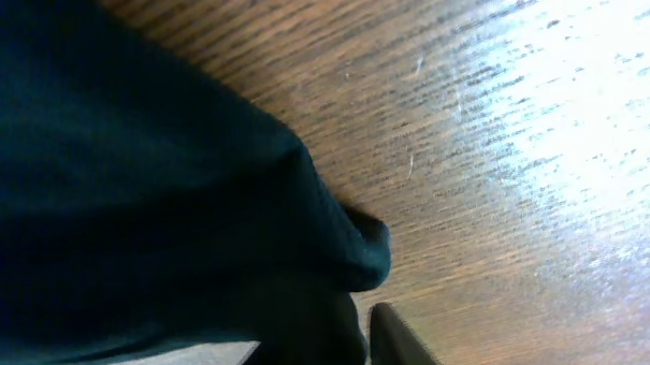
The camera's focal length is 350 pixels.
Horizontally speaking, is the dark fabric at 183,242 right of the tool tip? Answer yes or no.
No.
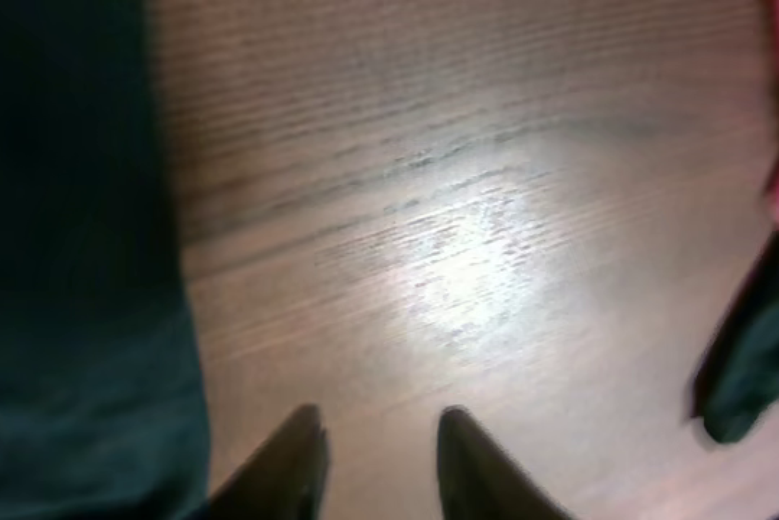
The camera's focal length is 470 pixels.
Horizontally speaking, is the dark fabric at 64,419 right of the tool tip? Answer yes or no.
No.
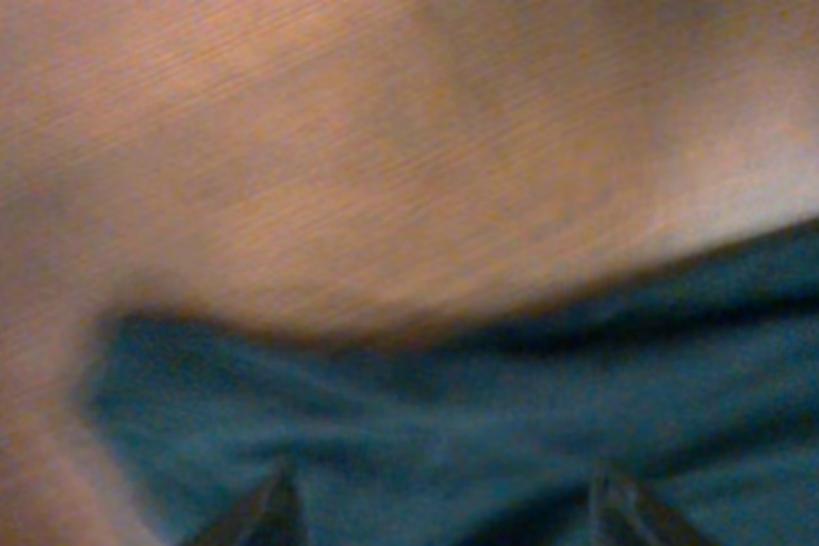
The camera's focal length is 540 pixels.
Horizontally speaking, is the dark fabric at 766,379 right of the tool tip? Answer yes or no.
Yes.
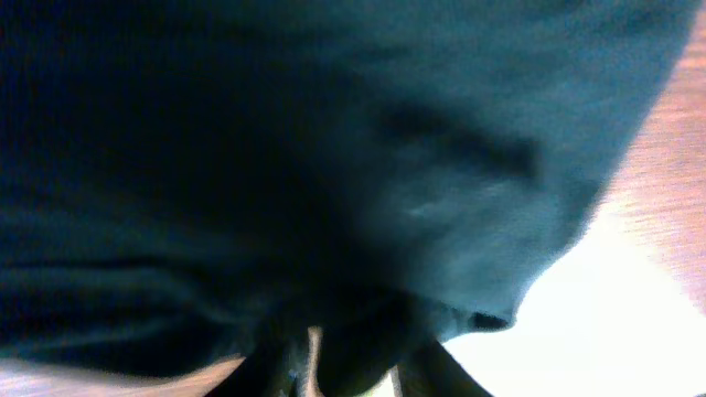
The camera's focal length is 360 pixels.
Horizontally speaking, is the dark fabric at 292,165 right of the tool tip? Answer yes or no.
No.
